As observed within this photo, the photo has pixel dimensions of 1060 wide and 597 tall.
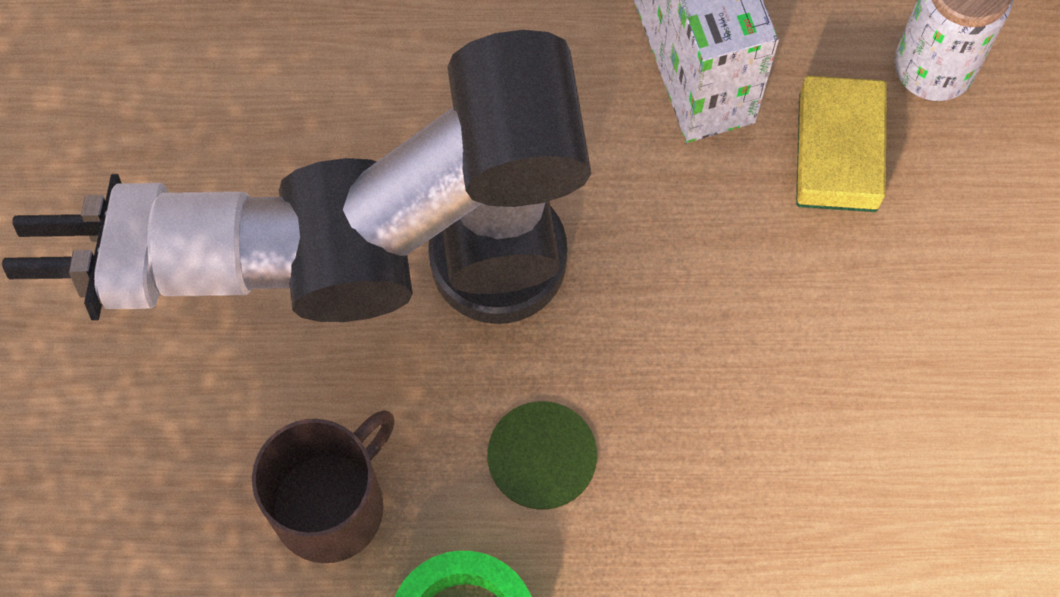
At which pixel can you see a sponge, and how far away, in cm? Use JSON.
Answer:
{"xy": [841, 144], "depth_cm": 151.4}

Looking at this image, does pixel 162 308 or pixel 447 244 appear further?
pixel 162 308

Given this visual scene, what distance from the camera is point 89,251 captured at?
1.311 metres

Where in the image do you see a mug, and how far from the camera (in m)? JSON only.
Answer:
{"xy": [322, 486], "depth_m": 1.456}

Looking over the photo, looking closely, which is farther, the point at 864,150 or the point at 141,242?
the point at 864,150

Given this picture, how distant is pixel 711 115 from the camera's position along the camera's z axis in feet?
4.962

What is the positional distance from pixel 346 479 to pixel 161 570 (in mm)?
160

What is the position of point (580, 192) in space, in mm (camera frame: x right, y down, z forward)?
(42, -89, 1540)

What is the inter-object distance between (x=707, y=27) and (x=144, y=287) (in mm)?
470

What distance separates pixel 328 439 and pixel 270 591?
0.131 metres

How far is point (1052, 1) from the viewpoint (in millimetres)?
1596

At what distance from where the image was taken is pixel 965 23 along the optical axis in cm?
143.2

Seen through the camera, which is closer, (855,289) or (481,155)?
(481,155)

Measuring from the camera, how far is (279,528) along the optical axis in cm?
134.2

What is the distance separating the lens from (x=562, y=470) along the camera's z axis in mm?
1460

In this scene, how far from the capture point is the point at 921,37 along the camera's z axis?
148.5cm

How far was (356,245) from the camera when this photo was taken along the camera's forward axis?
4.194 ft

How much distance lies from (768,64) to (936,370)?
285 millimetres

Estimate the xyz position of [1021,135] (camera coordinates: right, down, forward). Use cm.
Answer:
(41.7, -13.8, 155.6)
